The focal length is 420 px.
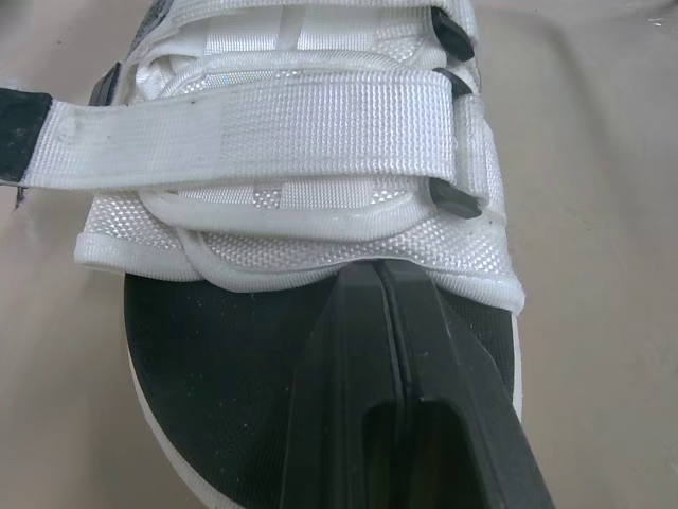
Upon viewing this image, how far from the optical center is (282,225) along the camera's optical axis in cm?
8.7

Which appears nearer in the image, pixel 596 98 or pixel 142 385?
pixel 142 385

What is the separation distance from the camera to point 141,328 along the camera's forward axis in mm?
96

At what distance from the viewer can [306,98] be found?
0.089 m

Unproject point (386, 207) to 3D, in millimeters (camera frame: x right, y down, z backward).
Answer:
(9, -9, -86)

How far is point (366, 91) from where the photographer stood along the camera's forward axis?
8.7cm

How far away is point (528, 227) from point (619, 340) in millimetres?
38

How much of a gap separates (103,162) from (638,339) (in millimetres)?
136

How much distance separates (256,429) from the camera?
0.081 m

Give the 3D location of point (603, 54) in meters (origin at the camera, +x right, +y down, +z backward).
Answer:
(0.112, -0.084, -0.175)

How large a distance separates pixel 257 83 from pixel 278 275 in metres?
0.043

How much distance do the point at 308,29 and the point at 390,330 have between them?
0.274 ft

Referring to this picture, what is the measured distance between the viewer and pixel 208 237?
9.4cm

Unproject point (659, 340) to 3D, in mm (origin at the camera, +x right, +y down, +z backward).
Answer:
(78, 22, -101)

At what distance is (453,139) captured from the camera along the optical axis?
0.303ft

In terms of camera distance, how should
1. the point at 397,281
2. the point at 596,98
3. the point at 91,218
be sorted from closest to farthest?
the point at 397,281 < the point at 91,218 < the point at 596,98

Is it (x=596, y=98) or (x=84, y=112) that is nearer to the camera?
(x=84, y=112)

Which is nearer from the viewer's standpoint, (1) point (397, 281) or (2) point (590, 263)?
(1) point (397, 281)

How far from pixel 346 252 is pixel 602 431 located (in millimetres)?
69

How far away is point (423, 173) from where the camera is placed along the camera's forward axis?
0.086 metres

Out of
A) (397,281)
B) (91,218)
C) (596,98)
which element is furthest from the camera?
(596,98)

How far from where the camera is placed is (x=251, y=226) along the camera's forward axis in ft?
0.290

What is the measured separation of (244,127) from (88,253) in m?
0.046
